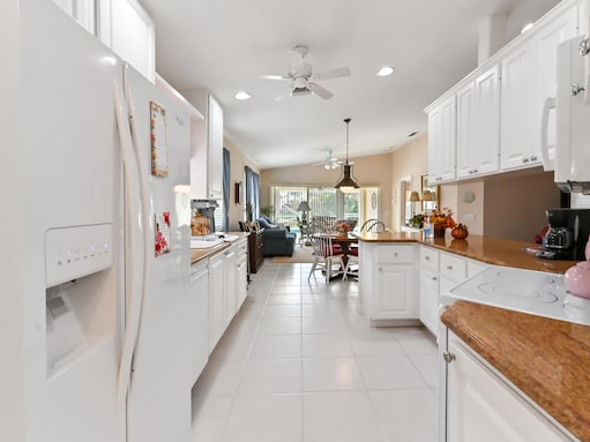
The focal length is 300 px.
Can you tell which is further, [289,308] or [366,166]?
[366,166]

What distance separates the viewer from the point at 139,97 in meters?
1.05

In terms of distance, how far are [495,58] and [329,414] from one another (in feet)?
9.00

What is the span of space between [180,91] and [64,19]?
8.74 feet

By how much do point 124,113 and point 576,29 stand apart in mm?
2290

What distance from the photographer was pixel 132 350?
988 mm

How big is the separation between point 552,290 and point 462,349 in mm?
620

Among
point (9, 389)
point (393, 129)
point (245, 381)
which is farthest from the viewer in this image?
point (393, 129)

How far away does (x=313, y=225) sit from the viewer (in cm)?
684

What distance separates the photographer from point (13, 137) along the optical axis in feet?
2.16

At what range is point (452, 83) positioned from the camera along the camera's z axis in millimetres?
3570

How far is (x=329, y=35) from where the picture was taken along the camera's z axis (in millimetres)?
2348

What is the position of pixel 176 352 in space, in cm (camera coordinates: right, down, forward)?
(-51, 57, 140)

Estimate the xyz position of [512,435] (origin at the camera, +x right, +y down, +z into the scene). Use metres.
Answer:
(0.47, 0.47, 0.63)

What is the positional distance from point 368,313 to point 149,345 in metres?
2.36

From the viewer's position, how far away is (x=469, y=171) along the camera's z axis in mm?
2584

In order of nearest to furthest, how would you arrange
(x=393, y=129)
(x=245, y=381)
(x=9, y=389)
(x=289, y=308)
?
(x=9, y=389)
(x=245, y=381)
(x=289, y=308)
(x=393, y=129)

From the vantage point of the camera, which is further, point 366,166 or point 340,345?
point 366,166

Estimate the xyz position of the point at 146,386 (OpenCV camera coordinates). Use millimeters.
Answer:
(-517, 580, 1138)

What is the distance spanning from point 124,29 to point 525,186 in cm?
366

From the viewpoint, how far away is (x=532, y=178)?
303 cm

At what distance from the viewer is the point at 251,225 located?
6.09 meters

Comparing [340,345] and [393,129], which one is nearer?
[340,345]
